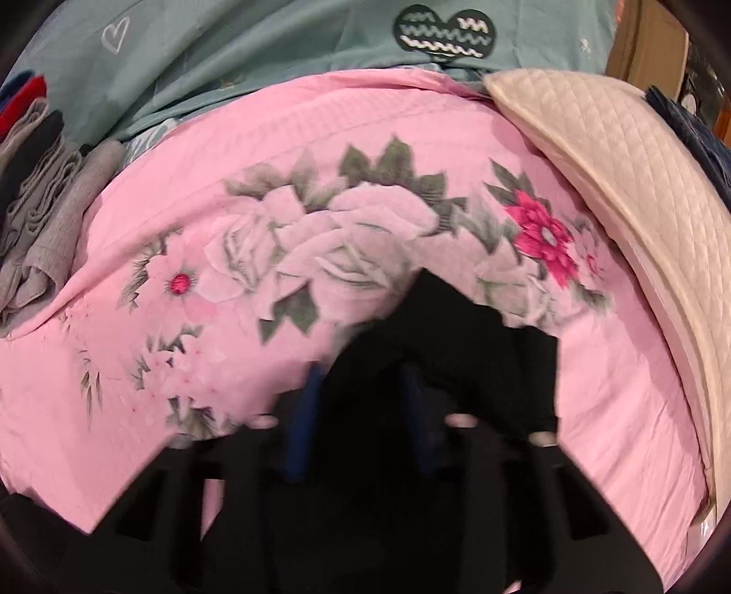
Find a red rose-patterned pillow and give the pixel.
I can't find the red rose-patterned pillow in this picture.

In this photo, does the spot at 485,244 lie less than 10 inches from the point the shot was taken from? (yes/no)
yes

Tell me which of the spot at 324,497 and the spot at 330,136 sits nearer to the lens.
the spot at 324,497

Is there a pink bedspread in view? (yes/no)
yes

